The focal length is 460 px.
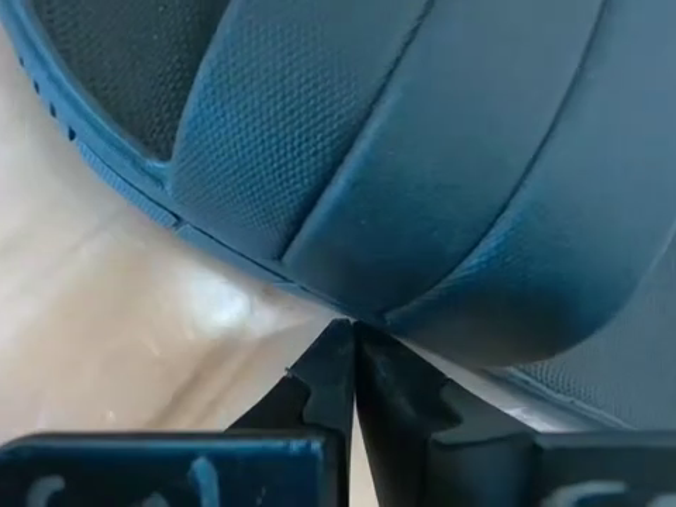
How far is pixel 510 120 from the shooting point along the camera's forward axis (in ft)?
0.25

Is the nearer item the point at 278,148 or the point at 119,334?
the point at 278,148

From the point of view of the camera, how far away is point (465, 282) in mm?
85

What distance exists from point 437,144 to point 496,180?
0.01 meters

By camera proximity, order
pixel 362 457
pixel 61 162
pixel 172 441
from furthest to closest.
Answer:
1. pixel 362 457
2. pixel 61 162
3. pixel 172 441

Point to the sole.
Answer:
(348, 299)

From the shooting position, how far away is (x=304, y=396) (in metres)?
0.07

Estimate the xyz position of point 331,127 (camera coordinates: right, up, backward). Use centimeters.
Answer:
(-0.1, 2.0, -7.4)

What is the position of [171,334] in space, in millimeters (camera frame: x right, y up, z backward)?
(-39, -19, -105)

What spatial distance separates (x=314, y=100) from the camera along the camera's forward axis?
72 millimetres

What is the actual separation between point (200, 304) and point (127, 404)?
0.090 ft

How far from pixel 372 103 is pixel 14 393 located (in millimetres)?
91

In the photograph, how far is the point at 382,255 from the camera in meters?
0.08

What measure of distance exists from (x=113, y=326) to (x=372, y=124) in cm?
7.2

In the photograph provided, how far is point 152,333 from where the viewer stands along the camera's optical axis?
0.339 feet

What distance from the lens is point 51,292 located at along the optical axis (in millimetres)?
94

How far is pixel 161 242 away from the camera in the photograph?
105mm

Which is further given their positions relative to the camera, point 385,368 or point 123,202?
point 123,202
